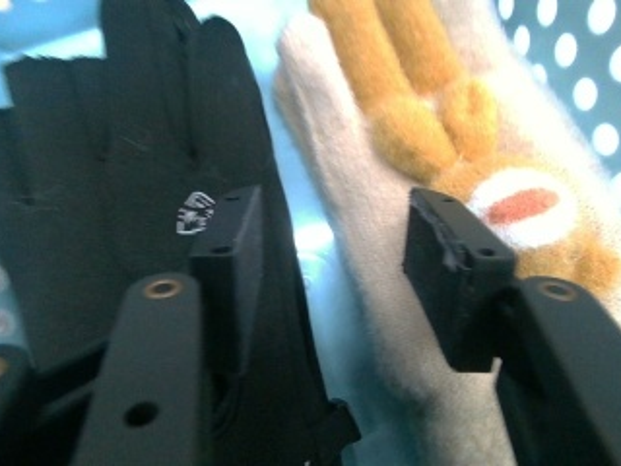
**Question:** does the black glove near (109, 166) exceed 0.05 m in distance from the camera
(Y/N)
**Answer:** Y

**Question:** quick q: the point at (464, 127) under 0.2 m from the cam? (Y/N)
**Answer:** Y

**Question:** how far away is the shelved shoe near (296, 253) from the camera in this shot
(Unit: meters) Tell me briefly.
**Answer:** I can't see the shelved shoe here.

